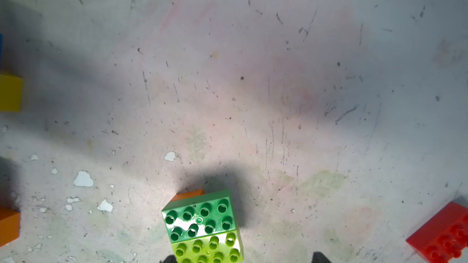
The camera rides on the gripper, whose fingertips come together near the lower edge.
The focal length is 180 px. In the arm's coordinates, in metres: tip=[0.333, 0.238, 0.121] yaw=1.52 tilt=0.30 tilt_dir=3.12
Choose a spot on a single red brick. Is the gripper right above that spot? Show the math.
Single red brick: pixel (448, 236)
Where the gripper would land: (242, 188)
Offset right in the image ≈ 0.220 m
Offset up in the image ≈ -0.043 m
Image right, in the arm's axes = (cos(yaw), sin(yaw)) = (cos(1.52), sin(1.52)) = (0.051, 0.999)
Image up, in the arm's axes = (-sin(yaw), cos(yaw)) = (-0.999, 0.051)
Move = offset right × image right + offset up × image up = 0.220 × (0.051, 0.999) + (-0.043) × (-0.999, 0.051) = (0.054, 0.218) m
Goal = tip + move = (0.333, 0.238) + (0.054, 0.218) = (0.387, 0.456) m
Distance to move = √(0.054² + 0.218²) = 0.225 m
Lined up (within 0.02 m)? 0.225 ≥ 0.02, so no
